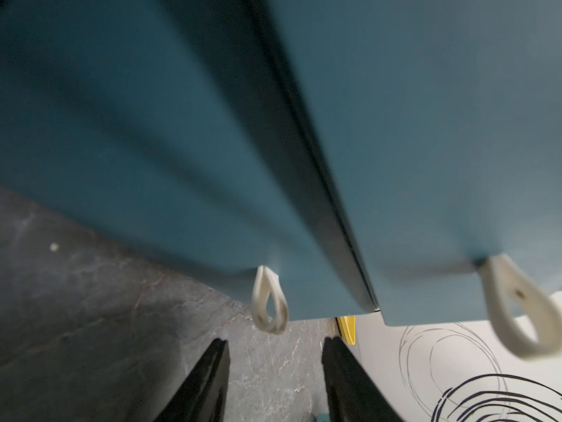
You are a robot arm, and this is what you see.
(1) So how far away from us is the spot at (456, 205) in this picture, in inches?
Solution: 1.9in
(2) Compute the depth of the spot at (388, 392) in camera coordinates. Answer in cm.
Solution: 55.2cm
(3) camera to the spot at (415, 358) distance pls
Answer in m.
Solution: 0.558m
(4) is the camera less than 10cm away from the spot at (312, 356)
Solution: no
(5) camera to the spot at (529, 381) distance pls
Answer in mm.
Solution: 479mm
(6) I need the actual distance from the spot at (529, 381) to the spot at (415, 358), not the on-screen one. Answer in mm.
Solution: 199mm
